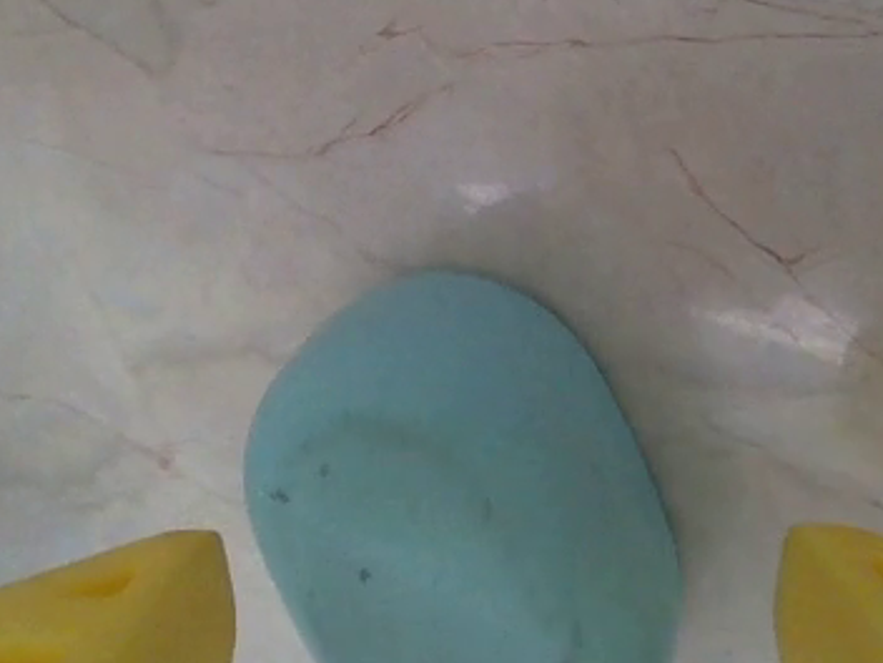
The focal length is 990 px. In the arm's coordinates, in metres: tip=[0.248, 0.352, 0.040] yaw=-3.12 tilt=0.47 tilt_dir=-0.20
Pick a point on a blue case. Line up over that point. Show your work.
Blue case: at (460, 533)
Where the gripper would land: (507, 571)
Offset right in the picture ~ -0.005 m
Offset up in the picture ~ 0.002 m
Picture right, in the arm's axes = (cos(yaw), sin(yaw)) = (cos(-3.12), sin(-3.12)) = (-1.000, -0.022)
Picture up, in the arm's axes = (-sin(yaw), cos(yaw)) = (0.022, -1.000)
Move = offset right * picture right + offset up * picture up = -0.005 * (-1.000, -0.022) + 0.002 * (0.022, -1.000) = (0.005, -0.002) m
Goal = tip + move = (0.248, 0.352) + (0.005, -0.002) = (0.253, 0.350) m
Length of the move = sqrt(0.005**2 + (-0.002)**2) = 0.005 m
Lined up before the move (within 0.02 m)? 0.005 < 0.02, so yes
